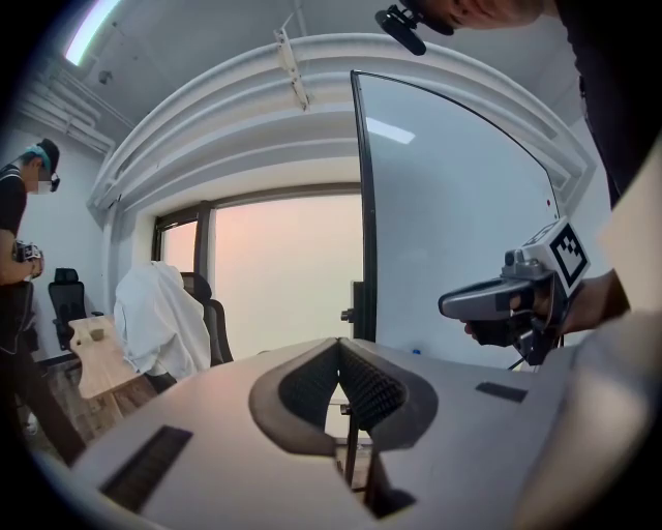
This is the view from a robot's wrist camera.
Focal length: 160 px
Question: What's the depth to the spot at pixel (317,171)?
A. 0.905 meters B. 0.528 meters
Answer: A

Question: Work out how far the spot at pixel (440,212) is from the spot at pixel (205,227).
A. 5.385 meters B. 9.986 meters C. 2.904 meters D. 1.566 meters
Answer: D

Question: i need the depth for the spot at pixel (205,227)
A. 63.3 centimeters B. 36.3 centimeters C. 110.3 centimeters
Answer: C

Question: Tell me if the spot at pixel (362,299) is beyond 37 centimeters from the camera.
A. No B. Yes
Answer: A

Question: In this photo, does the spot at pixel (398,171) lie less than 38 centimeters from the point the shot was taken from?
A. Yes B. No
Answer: A

